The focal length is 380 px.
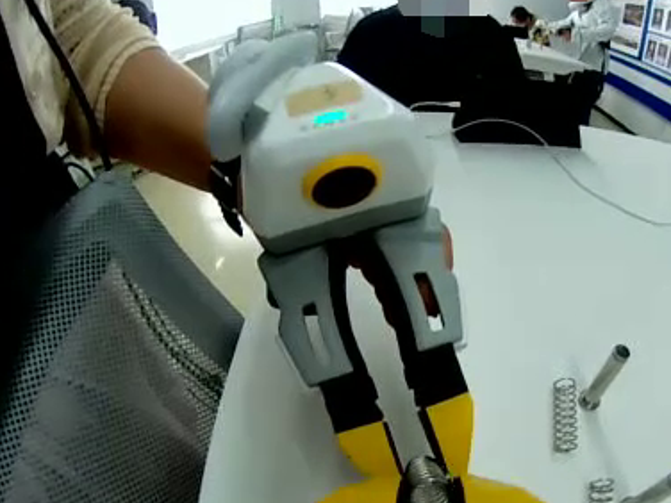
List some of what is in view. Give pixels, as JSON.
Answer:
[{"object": "seated person", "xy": [443, 29]}]

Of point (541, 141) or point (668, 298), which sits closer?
point (668, 298)

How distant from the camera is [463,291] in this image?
0.984ft

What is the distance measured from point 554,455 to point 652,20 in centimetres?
392.8

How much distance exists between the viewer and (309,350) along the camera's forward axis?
0.152 m

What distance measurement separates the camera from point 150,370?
0.867ft

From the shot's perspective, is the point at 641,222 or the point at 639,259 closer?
the point at 639,259

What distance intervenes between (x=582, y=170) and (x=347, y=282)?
1.361 ft

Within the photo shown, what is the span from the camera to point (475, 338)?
0.259 meters

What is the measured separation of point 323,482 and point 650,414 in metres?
0.229

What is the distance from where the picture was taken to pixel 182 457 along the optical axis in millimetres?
236

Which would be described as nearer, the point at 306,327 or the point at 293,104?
the point at 293,104

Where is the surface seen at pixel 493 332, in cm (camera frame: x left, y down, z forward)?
(-11.8, 6.1, 26.0)

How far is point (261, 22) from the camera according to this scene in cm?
399.3

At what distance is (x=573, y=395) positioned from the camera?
0.198 meters

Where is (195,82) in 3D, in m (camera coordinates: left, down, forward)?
(0.114, -0.129, 0.257)

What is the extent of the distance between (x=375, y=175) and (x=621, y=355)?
6.75 inches

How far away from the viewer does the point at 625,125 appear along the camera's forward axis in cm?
278.6
